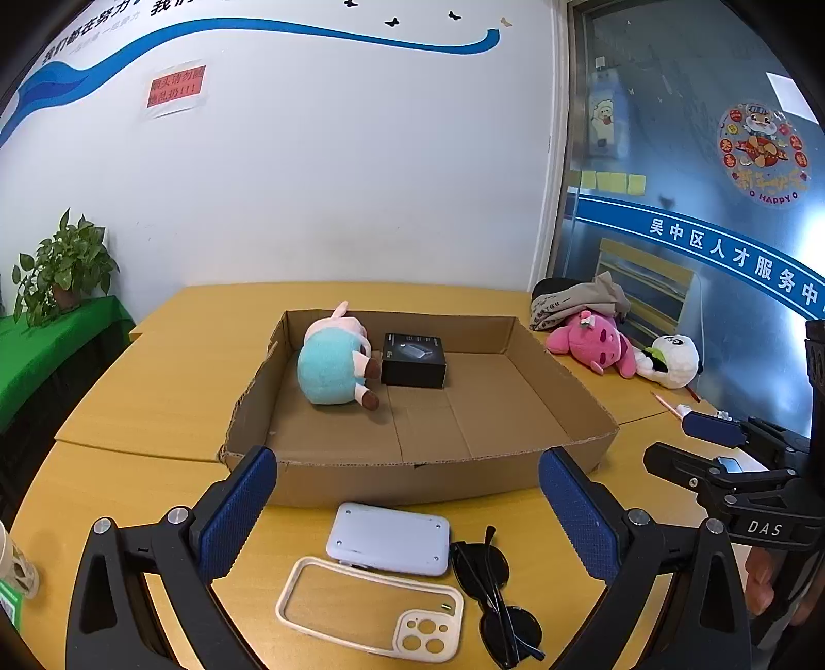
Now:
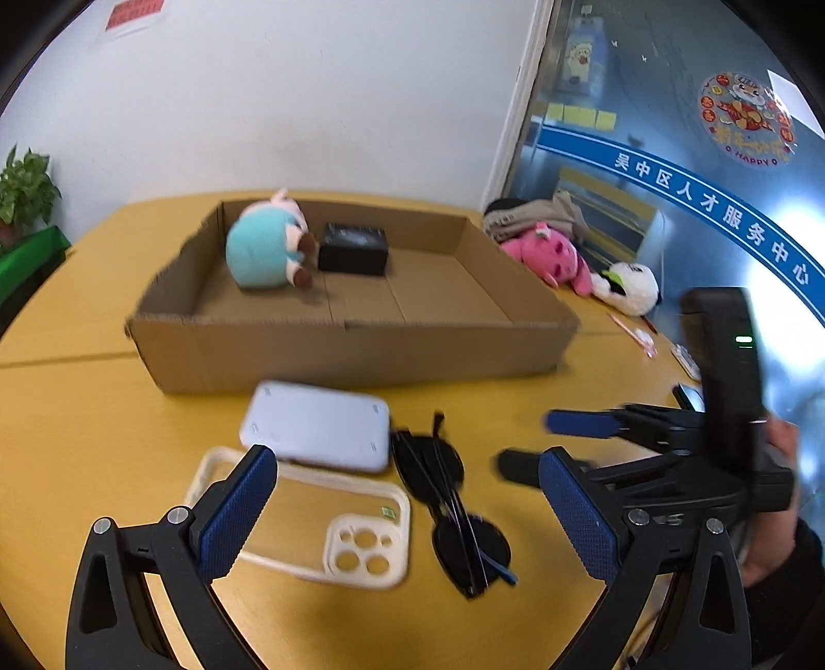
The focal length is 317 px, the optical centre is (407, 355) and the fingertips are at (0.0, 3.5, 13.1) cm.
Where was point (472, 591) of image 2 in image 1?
[506, 665]
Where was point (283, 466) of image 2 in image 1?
[361, 571]
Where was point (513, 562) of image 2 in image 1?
[543, 642]
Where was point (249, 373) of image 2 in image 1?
[331, 496]
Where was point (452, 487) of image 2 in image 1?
[497, 585]
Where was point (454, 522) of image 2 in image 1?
[496, 613]
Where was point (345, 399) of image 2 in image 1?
[412, 518]
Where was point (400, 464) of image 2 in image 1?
[457, 569]
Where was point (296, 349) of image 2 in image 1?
[372, 480]
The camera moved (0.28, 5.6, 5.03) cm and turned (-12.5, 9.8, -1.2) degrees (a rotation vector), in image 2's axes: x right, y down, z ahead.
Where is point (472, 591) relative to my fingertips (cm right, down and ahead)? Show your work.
Same point in image 1: (506, 665)
Lens distortion: too large to triangulate
Depth by eye ~ 15.1 cm
Right of the camera ~ 3.9 cm
Down from the camera ~ 14.4 cm
Offset = (right, down, depth) - fingertips = (3.9, 14.4, 15.1) - (0.0, 3.5, 13.1) = (3.9, 10.9, 2.0) cm
Between the fingers? no
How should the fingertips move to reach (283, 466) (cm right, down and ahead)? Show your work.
Same point in image 1: (361, 571)
Lens distortion: too large to triangulate
Depth by eye ~ 19.6 cm
Right of the camera ~ -8.5 cm
Down from the camera ~ 7.7 cm
Offset = (right, down, depth) - fingertips = (-8.5, 7.7, 19.6) - (0.0, 3.5, 13.1) = (-8.5, 4.2, 6.5) cm
Between the fingers? no
